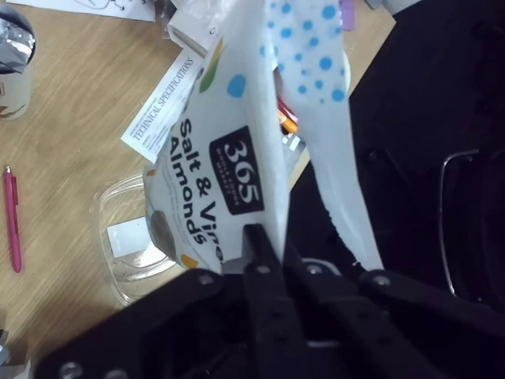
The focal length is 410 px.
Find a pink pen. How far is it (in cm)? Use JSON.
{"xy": [11, 182], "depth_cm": 53.7}
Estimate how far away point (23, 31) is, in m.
0.38
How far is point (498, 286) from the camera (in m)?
1.33
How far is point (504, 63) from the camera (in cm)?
214.7
